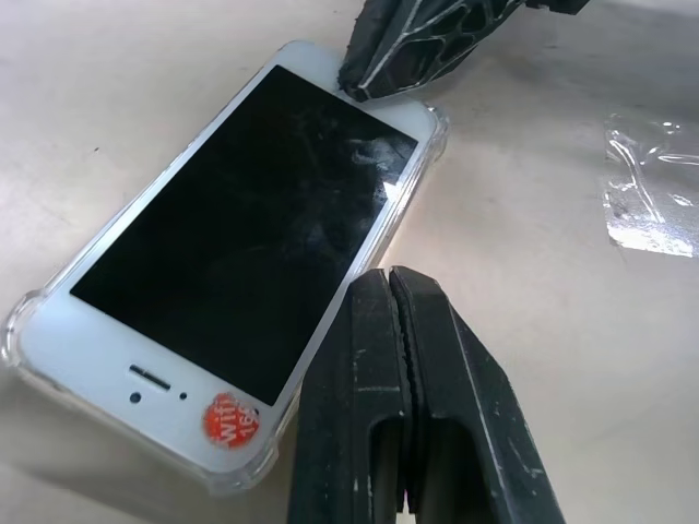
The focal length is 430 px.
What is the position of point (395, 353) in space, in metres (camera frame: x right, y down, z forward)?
(0.007, 0.014, 0.065)

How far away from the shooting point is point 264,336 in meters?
0.092

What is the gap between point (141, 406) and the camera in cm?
8.2

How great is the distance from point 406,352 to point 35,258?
0.090m

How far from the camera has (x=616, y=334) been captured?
0.115 metres

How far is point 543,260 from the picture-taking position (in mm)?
122

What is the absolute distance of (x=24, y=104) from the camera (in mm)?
118

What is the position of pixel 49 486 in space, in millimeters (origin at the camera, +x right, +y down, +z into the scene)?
(-58, 43, 82)

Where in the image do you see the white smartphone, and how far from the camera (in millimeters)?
(239,230), 103 millimeters

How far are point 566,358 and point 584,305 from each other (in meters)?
0.018

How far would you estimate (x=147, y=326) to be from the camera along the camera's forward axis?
0.089 metres

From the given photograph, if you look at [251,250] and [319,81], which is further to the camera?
[319,81]

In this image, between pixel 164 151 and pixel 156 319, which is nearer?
pixel 156 319

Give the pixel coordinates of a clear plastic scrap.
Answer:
(653,197)

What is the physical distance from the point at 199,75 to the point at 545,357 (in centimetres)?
12.8

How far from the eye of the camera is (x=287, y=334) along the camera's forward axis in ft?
0.306

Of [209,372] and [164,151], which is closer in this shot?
[209,372]

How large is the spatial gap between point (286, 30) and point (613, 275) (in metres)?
0.129

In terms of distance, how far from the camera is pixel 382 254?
0.114 meters
